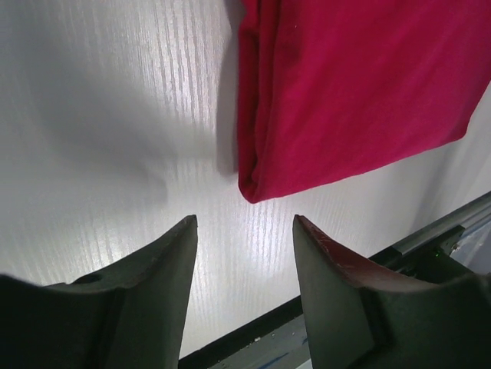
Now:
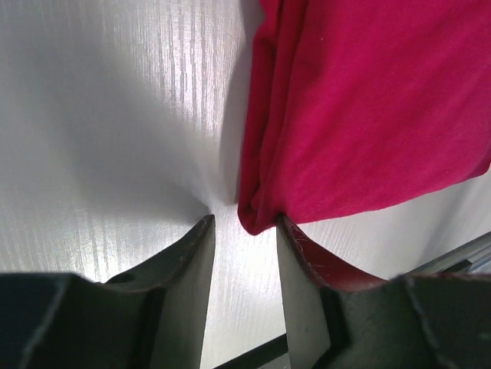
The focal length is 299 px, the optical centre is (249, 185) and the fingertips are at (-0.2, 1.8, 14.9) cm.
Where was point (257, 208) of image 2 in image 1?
[257, 181]
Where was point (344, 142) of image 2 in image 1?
[325, 114]
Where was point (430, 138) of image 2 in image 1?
[403, 105]
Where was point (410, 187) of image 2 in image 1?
[390, 151]
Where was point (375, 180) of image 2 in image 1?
[357, 146]
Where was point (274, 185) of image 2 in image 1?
[269, 158]
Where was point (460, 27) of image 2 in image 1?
[417, 4]
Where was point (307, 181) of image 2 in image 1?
[298, 151]
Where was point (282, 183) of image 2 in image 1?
[276, 155]
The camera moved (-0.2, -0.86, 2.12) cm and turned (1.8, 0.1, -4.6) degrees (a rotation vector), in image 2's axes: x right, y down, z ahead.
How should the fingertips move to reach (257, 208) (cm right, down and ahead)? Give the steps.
Match in image 1: (257, 181)
Lens distortion: small
Without the rotation = (257, 181) rotated by (-1.8, -0.1, 4.6) degrees = (256, 191)
Disparity in y = 191 - 208 = -17 px
Pixels from centre = 191 - 185 = 6 px
Depth = (focal length * move down - pixels from centre * move ahead) / disparity = (299 * (-0.86) - 6 * 2.12) / (-17) = (-257.14 - 12.72) / (-17) = -269.86 / (-17) = 15.9 cm
Right of the camera = (x - centre x) * depth / focal length = (257 - 249) * 15.9 / 299 = 0.4 cm
Down from the camera = (y - centre y) * depth / focal length = (208 - 185) * 15.9 / 299 = 1.2 cm
From the fingertips = (right, down, depth) - fingertips = (0.4, 1.2, 15.9) - (-0.2, 1.8, 14.9) = (0.6, -0.6, 1.0) cm
If I closed now, would that point be between the fingertips? maybe
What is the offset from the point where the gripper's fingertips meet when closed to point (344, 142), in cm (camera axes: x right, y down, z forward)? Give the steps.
Match in image 1: (325, 114)
Lens distortion: small
Without the rotation = (325, 114) rotated by (-1.8, -0.1, 4.6) degrees = (329, 130)
Disparity in x = 329 - 344 = -15 px
Pixels from centre = 329 - 249 = 80 px
Depth = (focal length * move right - pixels from centre * move ahead) / disparity = (299 * (-0.2) - 80 * 2.12) / (-15) = (-59.8 - 169.6) / (-15) = -229.4 / (-15) = 15.3 cm
Right of the camera = (x - centre x) * depth / focal length = (344 - 249) * 15.3 / 299 = 4.9 cm
Down from the camera = (y - centre y) * depth / focal length = (142 - 185) * 15.3 / 299 = -2.2 cm
From the fingertips = (right, down, depth) - fingertips = (4.9, -2.2, 15.3) - (-0.2, 1.8, 14.9) = (5.1, -4.0, 0.4) cm
If I closed now, would that point be between the fingertips? no
